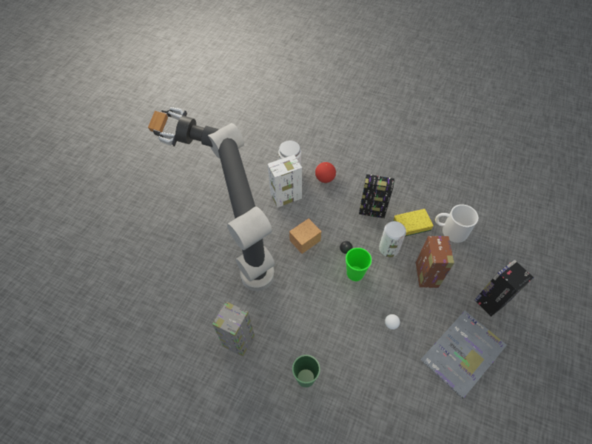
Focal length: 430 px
Prompt: How far is the mug seen at [462, 218] from me, looking through this camera, in meters? Reply in plain English.
Response: In camera coordinates, the mug seen at [462, 218] has a depth of 1.46 metres.

Prompt: What's the depth to the box seen at [234, 328], in meters? Reply in plain English.
Response: The box seen at [234, 328] lies at roughly 1.10 metres from the camera.

Prompt: Quick sanity check: the sponge seen at [415, 222] more than 0.87 metres out from the camera? Return a boolean.
Response: True

Prompt: how much behind the spot at pixel [457, 212] is the spot at pixel [488, 13]
Use meters. Reply in plain English.
Response: Subtracting the depth of the spot at pixel [457, 212] from that of the spot at pixel [488, 13] gives 0.72 metres.

Prompt: Which is closer to where the photo was taken from, the spot at pixel [288, 109] or the spot at pixel [400, 230]? Reply in plain English.
Response: Measured from the camera, the closer of the spot at pixel [288, 109] and the spot at pixel [400, 230] is the spot at pixel [400, 230].

